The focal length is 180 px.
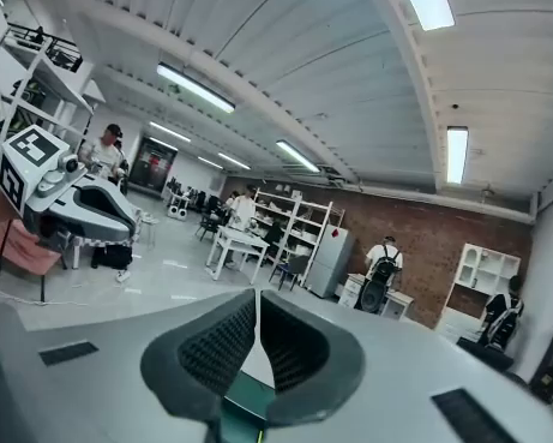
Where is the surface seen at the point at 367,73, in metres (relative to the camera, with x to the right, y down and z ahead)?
(1.042, -1.552, 1.507)

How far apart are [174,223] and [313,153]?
4710 millimetres

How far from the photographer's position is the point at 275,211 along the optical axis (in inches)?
237.49

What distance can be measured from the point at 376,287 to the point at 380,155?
7.813 ft

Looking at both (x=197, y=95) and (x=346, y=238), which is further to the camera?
(x=346, y=238)

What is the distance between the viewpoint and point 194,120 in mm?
4202

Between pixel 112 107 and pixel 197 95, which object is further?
pixel 112 107

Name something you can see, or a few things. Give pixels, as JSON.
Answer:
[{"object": "green box", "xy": [242, 417]}]

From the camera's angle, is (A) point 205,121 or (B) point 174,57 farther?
(A) point 205,121

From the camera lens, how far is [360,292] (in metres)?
3.326

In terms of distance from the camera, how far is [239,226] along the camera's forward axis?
3.775 m

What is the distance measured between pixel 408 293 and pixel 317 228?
2670 mm

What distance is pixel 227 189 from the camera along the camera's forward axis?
6.261 meters

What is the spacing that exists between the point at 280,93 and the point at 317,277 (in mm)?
3891

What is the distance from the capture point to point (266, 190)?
6.382m

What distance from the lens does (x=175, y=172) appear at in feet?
17.312

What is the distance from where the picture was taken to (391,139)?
253.9cm

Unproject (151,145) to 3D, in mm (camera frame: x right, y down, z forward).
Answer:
(-4123, -2444, 4851)
